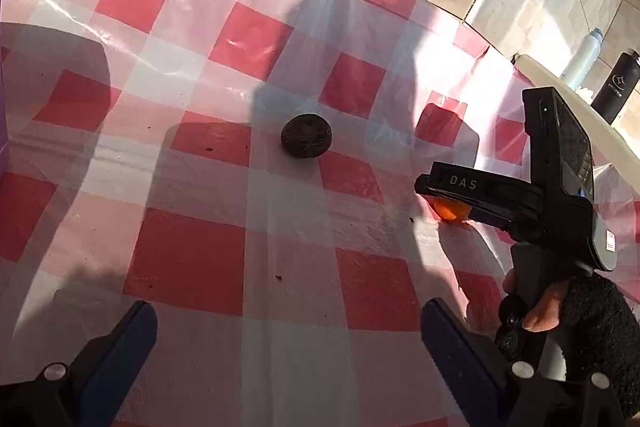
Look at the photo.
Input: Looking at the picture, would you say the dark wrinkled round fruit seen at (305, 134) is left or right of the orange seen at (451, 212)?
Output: Left
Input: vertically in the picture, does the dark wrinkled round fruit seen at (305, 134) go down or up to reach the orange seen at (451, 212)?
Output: Down
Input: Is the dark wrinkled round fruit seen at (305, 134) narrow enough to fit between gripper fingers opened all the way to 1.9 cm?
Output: No
